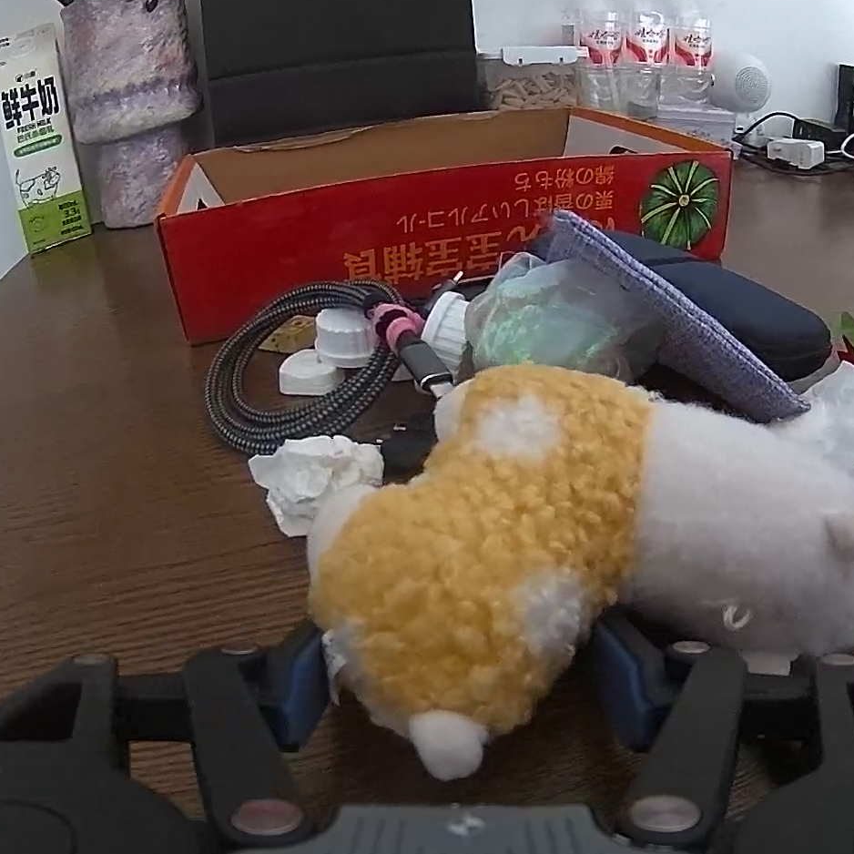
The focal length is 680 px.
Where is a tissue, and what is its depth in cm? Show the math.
Location: (309, 471)
Edges: (267, 502), (374, 445)
Apparent size = sqrt((374 - 267)^2 + (502 - 445)^2) = 121 px
True size: about 3.9 cm
Distance = focal length * true size / apparent size = 680 * 3.9 / 121 = 21.9 cm
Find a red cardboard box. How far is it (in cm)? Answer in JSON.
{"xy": [410, 204], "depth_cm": 32.2}
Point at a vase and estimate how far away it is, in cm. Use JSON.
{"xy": [132, 73], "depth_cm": 49.0}
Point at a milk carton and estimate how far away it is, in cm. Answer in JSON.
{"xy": [25, 60], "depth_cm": 47.0}
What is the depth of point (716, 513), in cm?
13.2
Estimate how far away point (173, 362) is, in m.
0.32
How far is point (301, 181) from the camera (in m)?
0.51
